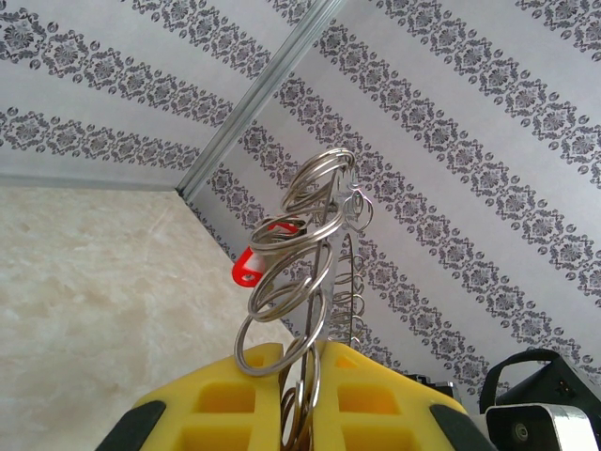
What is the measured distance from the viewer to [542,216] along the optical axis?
631mm

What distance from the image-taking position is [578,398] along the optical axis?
0.758 ft

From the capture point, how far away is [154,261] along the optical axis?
63.6 centimetres

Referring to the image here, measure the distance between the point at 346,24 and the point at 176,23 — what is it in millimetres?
353

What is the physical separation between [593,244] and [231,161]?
730 mm

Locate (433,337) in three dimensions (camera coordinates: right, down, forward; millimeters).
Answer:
(272, 213, 719)

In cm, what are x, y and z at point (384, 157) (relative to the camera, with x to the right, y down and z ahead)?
(18.0, -14.2, 73.8)

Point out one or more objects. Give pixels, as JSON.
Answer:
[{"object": "red tag", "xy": [249, 266]}]

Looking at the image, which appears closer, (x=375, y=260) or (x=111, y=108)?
(x=111, y=108)

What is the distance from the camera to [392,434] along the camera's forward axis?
0.059 m

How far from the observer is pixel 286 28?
75.6 cm

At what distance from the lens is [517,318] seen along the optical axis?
656mm

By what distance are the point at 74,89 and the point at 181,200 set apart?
0.346m

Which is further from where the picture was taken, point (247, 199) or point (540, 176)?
point (247, 199)

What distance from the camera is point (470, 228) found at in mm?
681

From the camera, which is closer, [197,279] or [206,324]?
[206,324]

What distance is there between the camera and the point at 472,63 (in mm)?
660

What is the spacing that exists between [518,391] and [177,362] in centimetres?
41.8
